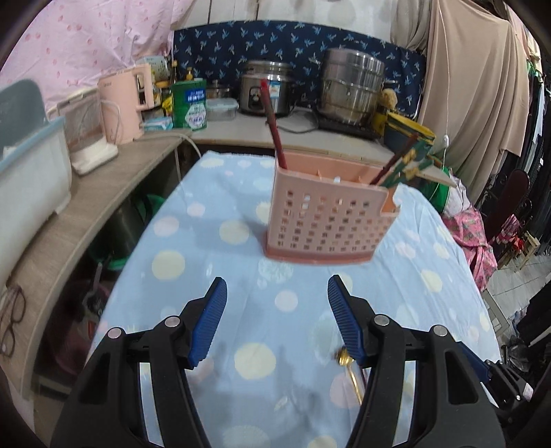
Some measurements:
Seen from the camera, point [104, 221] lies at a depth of 28.1 centimeters.
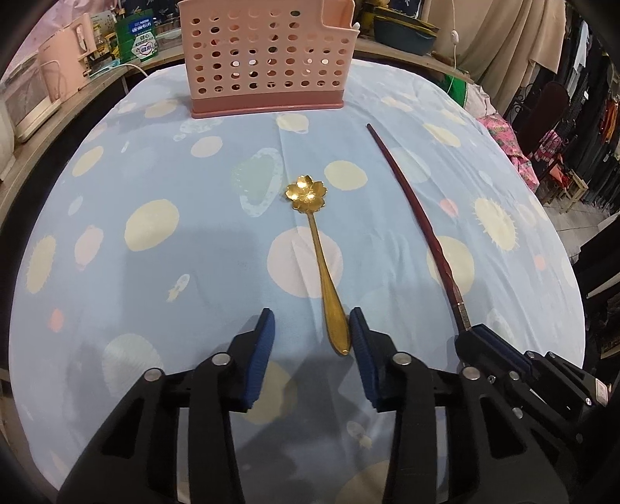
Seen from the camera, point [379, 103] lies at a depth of 27.2 centimeters.
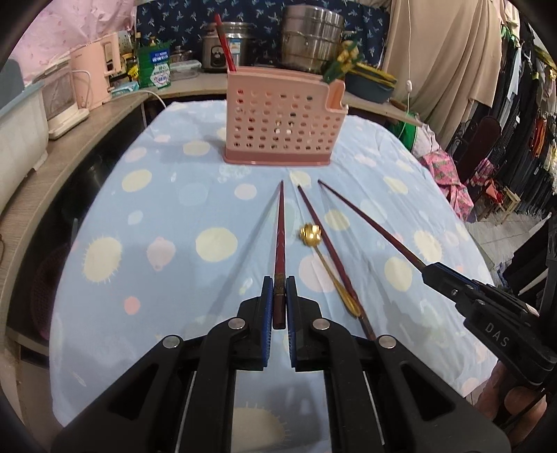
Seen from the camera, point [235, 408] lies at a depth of 12.5 centimeters.
